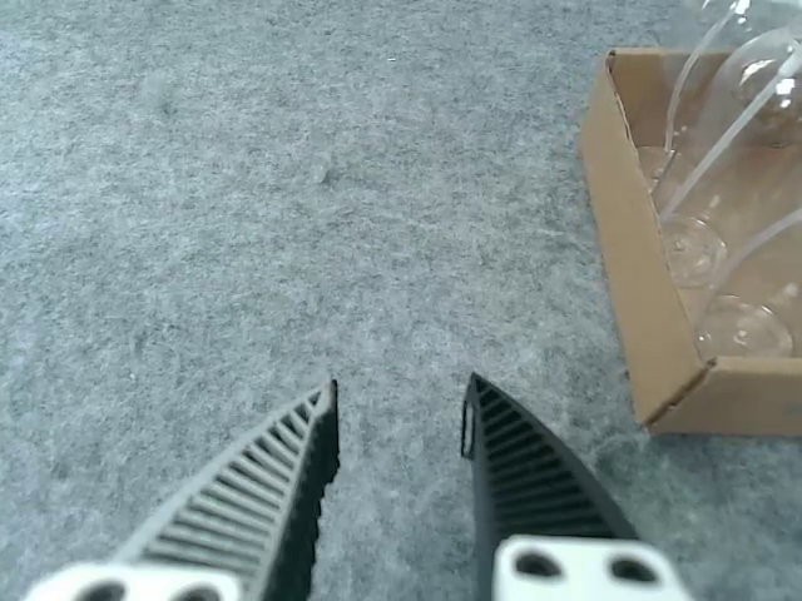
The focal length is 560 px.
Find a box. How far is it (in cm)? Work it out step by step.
Location: (632, 276)
Endpoints: (691, 50), (691, 432)
Span in the image = 432 - 50 = 382 px
Actual span ~ 13.6 cm
Distance = focal length * actual span / span in the image = 560 * 13.6 / 382 = 19.9 cm
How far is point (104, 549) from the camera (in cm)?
18.9
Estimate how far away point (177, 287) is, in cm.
24.5
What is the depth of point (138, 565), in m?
0.074
